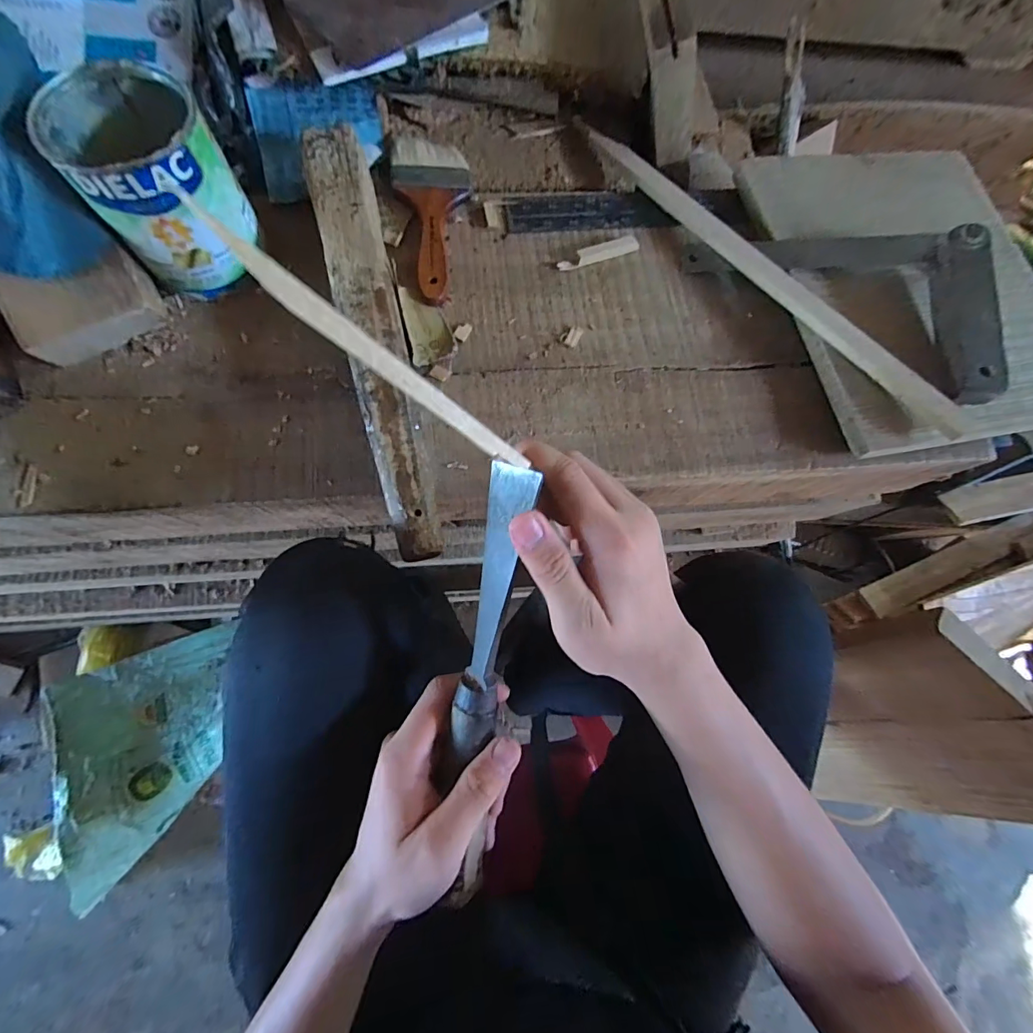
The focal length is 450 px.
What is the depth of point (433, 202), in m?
0.394
